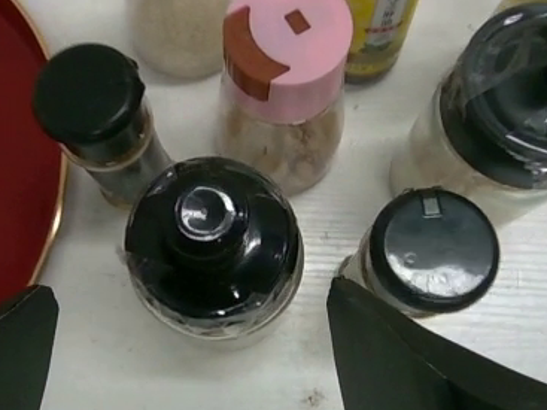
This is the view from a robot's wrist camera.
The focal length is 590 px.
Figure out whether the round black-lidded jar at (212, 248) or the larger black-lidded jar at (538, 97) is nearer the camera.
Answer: The round black-lidded jar is the nearer one.
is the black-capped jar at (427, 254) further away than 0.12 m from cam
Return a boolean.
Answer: true
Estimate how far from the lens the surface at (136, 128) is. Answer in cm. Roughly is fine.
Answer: Roughly 22 cm.
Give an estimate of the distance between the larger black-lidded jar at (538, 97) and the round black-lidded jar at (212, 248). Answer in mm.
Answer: 122 mm or so.
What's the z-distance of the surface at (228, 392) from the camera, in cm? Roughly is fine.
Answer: I'd estimate 28 cm.
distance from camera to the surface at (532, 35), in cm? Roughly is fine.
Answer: The surface at (532, 35) sits about 21 cm away.
